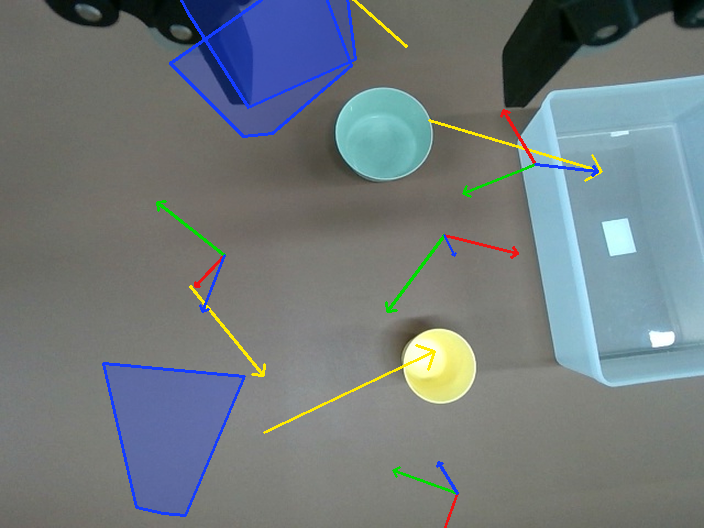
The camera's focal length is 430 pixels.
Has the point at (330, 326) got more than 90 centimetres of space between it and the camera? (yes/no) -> No.
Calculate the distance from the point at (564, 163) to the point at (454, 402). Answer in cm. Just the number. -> 34.6
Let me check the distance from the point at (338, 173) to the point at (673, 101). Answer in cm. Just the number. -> 42.7
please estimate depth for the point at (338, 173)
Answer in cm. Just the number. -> 56.3
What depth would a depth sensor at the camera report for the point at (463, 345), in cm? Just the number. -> 48.3
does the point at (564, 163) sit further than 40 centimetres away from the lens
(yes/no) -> Yes.
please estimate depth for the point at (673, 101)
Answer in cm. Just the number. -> 52.4
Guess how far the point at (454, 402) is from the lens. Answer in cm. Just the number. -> 52.3
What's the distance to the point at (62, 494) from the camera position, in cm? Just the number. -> 49.8
